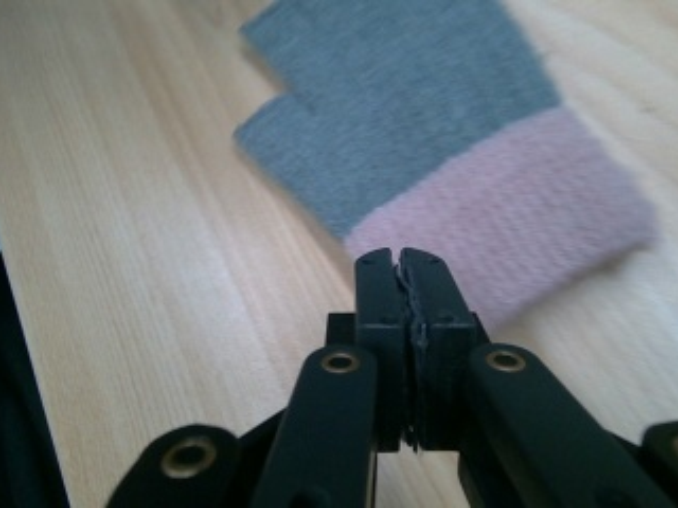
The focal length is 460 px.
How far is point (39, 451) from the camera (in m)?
0.161
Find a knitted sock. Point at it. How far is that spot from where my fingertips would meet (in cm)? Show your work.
Where the fingertips would meet: at (393, 280), depth ≈ 11.2 cm
Knitted sock: at (422, 140), depth ≈ 15.1 cm
Ahead = object depth − fingertip depth = 15.1 − 11.2 = 3.9 cm
Right of the fingertips ≈ 1.3 cm
Down from the fingertips ≈ -4.4 cm
Straight-line distance = √(ahead² + right² + down²) = √(3.9² + 1.3² + (-4.4)²) = 6.0 cm
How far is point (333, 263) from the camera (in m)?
0.158
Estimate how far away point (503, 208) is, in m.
0.135
